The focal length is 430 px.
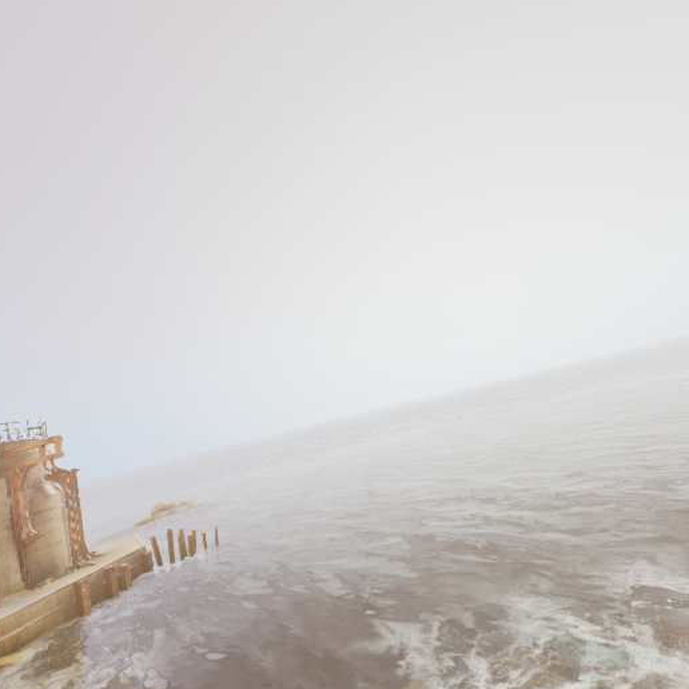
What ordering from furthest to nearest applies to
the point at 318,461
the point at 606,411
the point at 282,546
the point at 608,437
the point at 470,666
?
the point at 318,461, the point at 606,411, the point at 608,437, the point at 282,546, the point at 470,666

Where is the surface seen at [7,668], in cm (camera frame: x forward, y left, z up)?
(1509, 1226, -1178)

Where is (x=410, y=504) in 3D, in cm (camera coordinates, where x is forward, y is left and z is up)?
(2953, -441, -1095)

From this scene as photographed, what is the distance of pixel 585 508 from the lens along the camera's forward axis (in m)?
20.9

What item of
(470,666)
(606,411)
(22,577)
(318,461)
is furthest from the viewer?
(318,461)

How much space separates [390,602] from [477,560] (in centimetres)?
426

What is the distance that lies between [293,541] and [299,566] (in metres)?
5.34

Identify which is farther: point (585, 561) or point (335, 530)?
point (335, 530)

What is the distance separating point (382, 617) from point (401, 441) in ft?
210

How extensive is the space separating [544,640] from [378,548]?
38.1ft

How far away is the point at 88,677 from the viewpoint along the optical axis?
1425 cm

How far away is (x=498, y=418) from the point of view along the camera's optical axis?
76.3 metres

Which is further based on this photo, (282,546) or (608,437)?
(608,437)

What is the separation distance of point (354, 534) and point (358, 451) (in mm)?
51849

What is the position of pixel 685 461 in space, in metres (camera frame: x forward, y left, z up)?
(24.70, -18.83, -6.53)

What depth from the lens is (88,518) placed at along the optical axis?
72.1 m

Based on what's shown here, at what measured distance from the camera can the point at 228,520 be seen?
39.5 m

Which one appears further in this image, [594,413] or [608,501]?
[594,413]

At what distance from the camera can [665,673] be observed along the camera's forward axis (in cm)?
880

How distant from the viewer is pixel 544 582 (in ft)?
47.8

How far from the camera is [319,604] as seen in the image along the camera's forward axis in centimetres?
1681

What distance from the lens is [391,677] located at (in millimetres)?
11350

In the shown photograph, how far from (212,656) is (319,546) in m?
10.4
